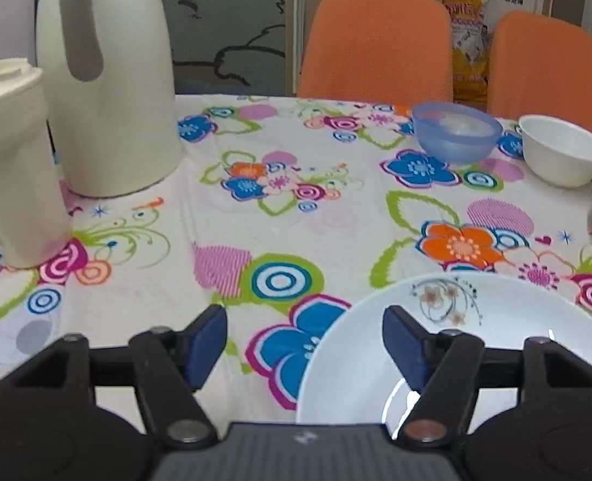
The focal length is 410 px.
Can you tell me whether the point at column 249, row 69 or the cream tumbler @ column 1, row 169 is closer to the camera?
the cream tumbler @ column 1, row 169
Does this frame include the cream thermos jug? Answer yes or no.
yes
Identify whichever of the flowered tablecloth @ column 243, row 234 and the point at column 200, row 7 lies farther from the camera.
the point at column 200, row 7
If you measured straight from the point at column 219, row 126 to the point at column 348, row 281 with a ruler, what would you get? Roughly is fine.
roughly 29 cm
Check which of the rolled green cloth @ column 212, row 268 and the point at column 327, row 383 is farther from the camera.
not in the image
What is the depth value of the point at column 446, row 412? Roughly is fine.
roughly 7 cm
